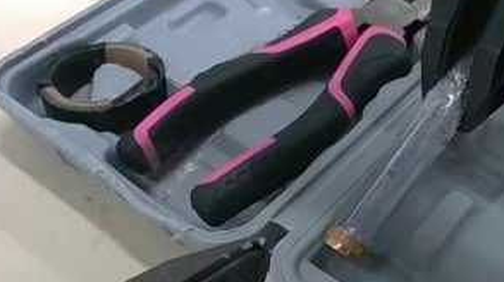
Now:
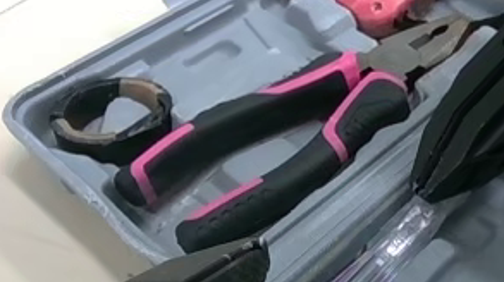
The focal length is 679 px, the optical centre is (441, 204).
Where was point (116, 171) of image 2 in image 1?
[116, 138]
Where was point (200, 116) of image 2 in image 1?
[197, 78]
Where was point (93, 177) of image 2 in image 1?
[94, 146]
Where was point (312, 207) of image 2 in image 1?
[326, 166]
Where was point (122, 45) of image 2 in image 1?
[104, 8]
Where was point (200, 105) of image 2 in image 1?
[195, 68]
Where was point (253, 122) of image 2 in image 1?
[254, 83]
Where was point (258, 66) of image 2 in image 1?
[249, 26]
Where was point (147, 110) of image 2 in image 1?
[138, 76]
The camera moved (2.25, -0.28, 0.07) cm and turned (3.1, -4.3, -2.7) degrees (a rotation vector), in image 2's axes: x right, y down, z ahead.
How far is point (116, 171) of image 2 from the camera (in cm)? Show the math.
Match in image 1: (116, 138)
Lens distortion: small
Without the rotation = (116, 138) rotated by (-3.1, 4.3, 2.7) degrees = (180, 163)
Disparity in x = 180 - 116 = 64 px
Pixels from centre = 180 - 441 = -261 px
Depth = (focal length * move right - pixels from centre * move ahead) / disparity = (679 * 2.25 - (-261) * 0.07) / 64 = (1527.75 - (-18.27)) / 64 = 1546.02 / 64 = 24.2 cm
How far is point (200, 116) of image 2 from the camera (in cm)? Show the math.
Match in image 1: (197, 78)
Lens distortion: small
Without the rotation = (197, 78) rotated by (-3.1, 4.3, 2.7) degrees = (260, 108)
Disparity in x = 260 - 200 = 60 px
Pixels from centre = 260 - 441 = -181 px
Depth = (focal length * move right - pixels from centre * move ahead) / disparity = (679 * 2.25 - (-181) * 0.07) / 60 = (1527.75 - (-12.67)) / 60 = 1540.42 / 60 = 25.7 cm
